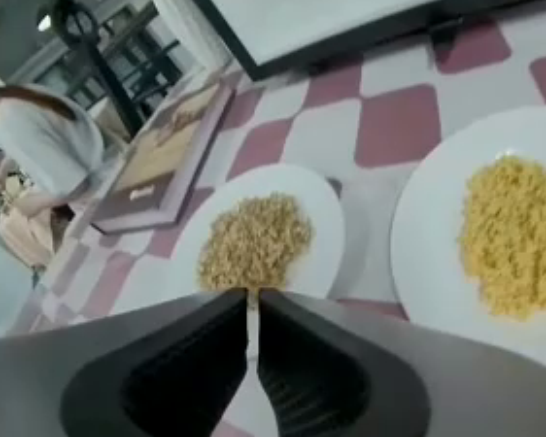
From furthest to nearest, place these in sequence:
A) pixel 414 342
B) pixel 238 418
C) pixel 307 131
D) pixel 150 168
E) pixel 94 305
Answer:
pixel 150 168
pixel 94 305
pixel 307 131
pixel 238 418
pixel 414 342

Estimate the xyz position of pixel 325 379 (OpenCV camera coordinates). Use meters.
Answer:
(0.015, 0.045, 0.081)

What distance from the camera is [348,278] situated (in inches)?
6.80

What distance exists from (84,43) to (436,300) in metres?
1.052

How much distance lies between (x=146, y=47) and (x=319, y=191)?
1686mm

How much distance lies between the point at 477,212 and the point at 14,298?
3684 mm

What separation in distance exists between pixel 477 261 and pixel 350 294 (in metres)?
0.068

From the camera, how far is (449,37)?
197 mm

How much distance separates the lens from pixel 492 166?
0.145m

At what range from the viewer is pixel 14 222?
1.111m

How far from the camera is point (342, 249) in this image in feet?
0.599

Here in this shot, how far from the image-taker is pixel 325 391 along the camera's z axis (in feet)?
0.267

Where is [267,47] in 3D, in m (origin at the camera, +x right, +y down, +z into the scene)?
(-0.005, -0.191, 0.294)

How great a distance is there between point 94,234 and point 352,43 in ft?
1.415

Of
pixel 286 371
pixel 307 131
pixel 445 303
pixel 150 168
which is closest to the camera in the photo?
pixel 286 371

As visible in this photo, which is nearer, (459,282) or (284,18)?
(459,282)

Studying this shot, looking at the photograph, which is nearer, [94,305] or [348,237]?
[348,237]

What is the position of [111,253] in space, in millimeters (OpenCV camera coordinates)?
(-200, 50, 345)

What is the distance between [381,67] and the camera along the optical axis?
0.254 m

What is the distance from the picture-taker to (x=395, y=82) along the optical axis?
9.19 inches

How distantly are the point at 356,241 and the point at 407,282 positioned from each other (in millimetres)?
46

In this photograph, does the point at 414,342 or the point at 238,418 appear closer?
the point at 414,342

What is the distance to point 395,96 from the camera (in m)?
0.226
